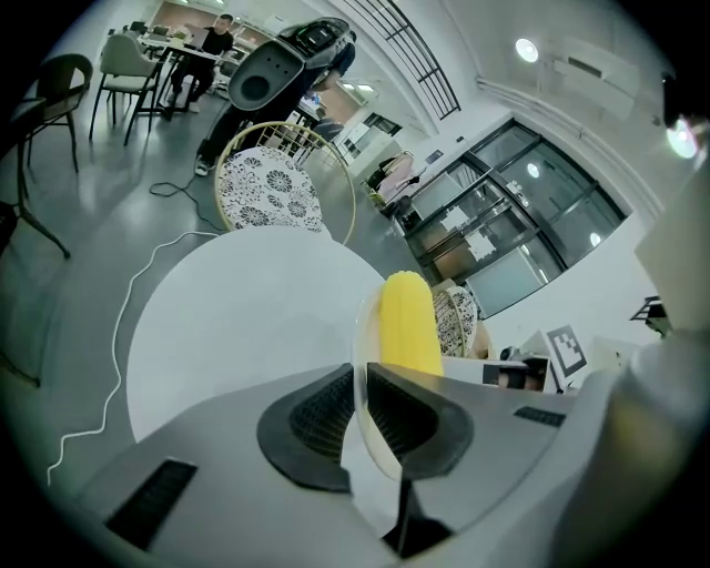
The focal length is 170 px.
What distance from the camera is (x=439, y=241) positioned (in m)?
3.62

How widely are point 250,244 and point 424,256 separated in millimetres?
4053

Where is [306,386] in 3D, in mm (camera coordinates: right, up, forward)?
(-25, -51, 74)

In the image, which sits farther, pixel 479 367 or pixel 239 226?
pixel 239 226

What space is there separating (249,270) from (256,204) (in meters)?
0.40

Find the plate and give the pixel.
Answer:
(369, 457)

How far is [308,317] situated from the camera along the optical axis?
22.2 cm

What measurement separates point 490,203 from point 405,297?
4383mm

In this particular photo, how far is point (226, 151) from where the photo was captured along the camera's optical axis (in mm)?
330

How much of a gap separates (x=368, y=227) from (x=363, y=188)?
6.073 ft

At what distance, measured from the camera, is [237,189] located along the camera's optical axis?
1.313 feet

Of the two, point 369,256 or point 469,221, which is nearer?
point 369,256

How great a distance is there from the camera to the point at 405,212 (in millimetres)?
4239

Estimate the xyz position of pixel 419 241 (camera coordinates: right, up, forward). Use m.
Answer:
(1.528, 1.042, 3.937)

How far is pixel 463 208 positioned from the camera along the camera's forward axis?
3330 millimetres

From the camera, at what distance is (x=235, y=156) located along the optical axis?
37.9cm

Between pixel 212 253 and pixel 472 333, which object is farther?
pixel 472 333

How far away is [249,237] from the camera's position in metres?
0.20
